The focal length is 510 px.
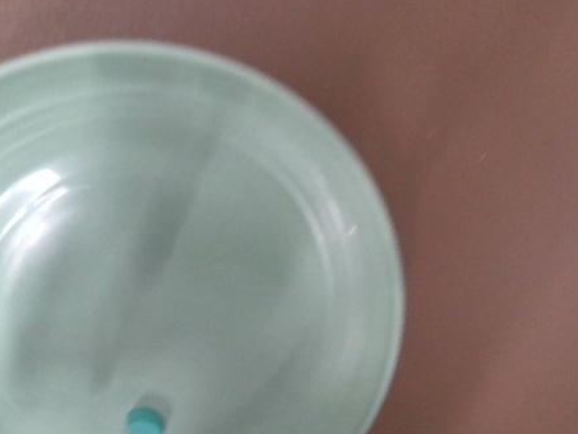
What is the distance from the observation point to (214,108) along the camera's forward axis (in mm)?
176

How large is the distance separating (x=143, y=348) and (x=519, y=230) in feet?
0.577

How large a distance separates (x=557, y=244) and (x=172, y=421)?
0.195m

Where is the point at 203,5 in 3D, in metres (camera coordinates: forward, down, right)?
(0.184, -0.074, -0.030)

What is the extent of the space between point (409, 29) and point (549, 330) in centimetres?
16.1

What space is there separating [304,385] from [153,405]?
0.062 meters

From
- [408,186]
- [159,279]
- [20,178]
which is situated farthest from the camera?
[408,186]

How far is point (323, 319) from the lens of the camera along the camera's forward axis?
0.209 meters

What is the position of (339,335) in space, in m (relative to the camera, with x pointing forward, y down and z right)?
(0.208, 0.049, 0.020)

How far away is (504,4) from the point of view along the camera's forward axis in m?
0.224

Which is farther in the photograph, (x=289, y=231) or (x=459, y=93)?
(x=459, y=93)

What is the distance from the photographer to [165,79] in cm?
16.5

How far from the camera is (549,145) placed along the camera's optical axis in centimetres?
24.3

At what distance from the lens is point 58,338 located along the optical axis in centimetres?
17.9

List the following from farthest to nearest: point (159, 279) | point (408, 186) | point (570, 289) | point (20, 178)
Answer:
point (570, 289) > point (408, 186) > point (159, 279) > point (20, 178)

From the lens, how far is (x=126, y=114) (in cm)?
17.1

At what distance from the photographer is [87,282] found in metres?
0.180

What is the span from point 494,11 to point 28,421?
0.246 m

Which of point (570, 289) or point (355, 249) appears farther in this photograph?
point (570, 289)

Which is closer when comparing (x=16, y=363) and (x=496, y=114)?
(x=16, y=363)

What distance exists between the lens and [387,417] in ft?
0.780

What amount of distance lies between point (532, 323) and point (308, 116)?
0.532 ft

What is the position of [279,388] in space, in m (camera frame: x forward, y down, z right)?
(0.209, 0.072, -0.004)
